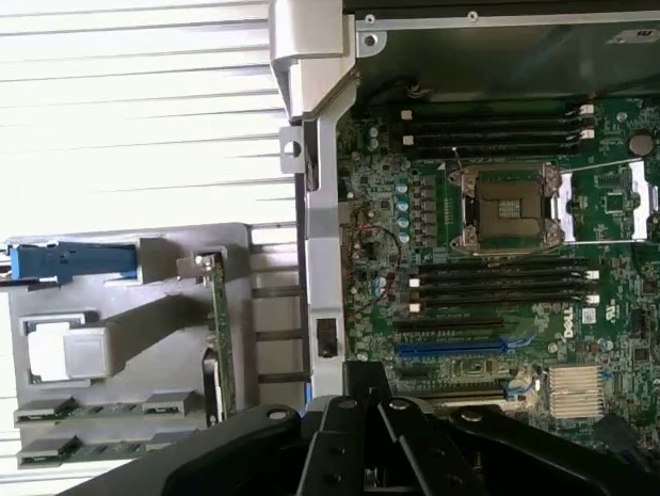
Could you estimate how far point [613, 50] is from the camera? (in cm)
around 27.1 centimeters
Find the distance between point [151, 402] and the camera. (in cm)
around 35.0 centimeters
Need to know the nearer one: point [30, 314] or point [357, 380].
point [357, 380]
